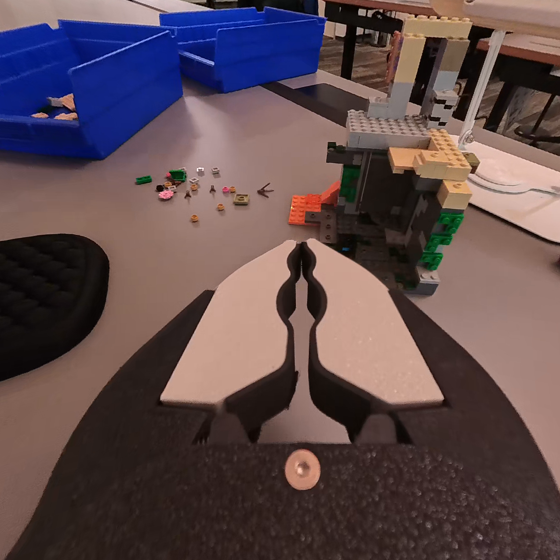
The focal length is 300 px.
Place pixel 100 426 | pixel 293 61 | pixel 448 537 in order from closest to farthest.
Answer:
pixel 448 537 → pixel 100 426 → pixel 293 61

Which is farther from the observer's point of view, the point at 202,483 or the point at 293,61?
the point at 293,61

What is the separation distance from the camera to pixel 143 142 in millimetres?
428

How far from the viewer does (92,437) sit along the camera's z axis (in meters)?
0.063

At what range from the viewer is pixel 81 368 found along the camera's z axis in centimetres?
20.7

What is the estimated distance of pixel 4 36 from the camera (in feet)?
1.441

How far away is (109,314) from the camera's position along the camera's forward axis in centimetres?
23.5

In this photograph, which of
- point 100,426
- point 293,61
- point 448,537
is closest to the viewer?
point 448,537

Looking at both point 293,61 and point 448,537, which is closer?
point 448,537

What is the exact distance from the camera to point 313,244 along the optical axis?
11.9 centimetres

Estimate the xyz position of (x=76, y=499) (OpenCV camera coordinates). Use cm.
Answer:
(-3.3, 3.6, 5.5)

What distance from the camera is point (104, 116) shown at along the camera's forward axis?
1.226 feet

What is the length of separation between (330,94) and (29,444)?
2.150 feet

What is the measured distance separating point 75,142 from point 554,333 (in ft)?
1.711

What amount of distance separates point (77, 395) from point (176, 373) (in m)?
0.164

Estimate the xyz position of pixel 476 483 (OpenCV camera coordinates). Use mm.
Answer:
(32, 33, 48)

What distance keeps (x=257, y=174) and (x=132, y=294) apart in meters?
0.210

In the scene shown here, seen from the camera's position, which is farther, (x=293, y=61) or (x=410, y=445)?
(x=293, y=61)

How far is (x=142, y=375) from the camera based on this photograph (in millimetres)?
74

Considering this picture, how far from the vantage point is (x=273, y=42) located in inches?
21.97

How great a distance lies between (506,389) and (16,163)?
55.9 centimetres

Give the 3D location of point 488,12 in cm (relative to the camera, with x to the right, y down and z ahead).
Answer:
(20.6, -26.5, 25.9)

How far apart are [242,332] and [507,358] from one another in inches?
8.31
